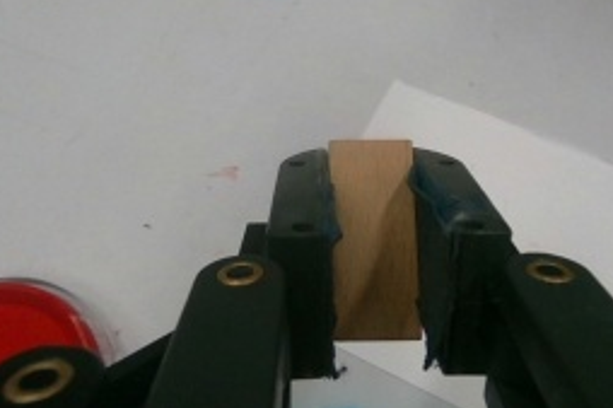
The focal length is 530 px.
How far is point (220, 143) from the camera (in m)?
0.21
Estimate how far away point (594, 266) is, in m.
0.18
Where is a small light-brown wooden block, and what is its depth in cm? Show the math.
Location: (370, 162)
Edges: (368, 141), (378, 339)
Size in pixels = sqrt((378 - 368)**2 + (339 - 141)**2) = 198 px
True size ~ 3.6 cm
Depth = focal length * true size / size in pixels = 530 * 3.6 / 198 = 9.6 cm
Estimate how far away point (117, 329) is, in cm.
17.9
